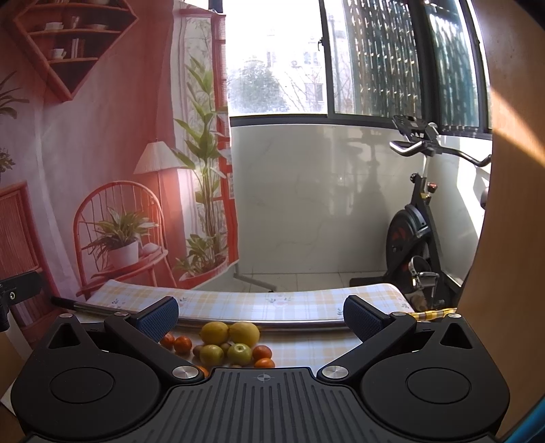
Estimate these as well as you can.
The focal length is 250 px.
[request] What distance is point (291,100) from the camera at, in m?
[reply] 1.460 metres
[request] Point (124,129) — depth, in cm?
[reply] 79.6 centimetres
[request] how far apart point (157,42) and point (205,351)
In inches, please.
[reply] 45.5 inches
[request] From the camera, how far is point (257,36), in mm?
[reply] 1288 millimetres
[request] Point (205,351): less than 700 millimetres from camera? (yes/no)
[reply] Yes
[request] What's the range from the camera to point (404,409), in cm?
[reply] 4.0 centimetres
